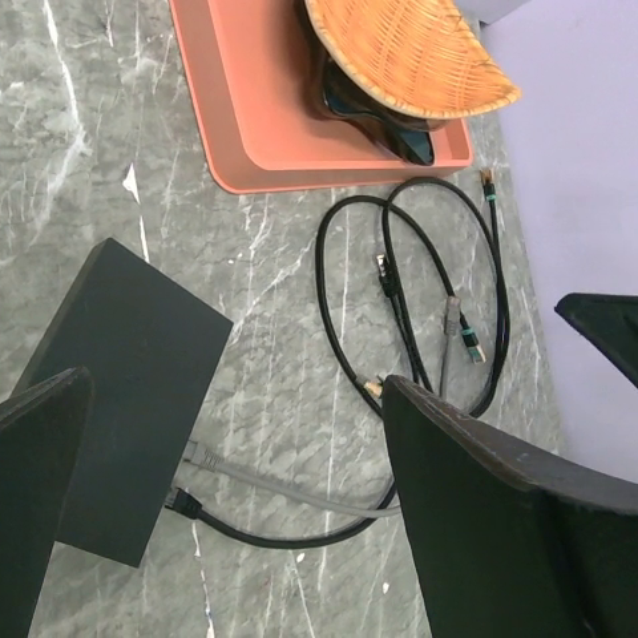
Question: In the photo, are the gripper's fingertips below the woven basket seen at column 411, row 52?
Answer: Yes.

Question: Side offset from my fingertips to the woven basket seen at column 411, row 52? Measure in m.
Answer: Right 0.144 metres.

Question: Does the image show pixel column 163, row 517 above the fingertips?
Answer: No.

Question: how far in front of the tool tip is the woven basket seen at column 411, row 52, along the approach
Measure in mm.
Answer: 411 millimetres.

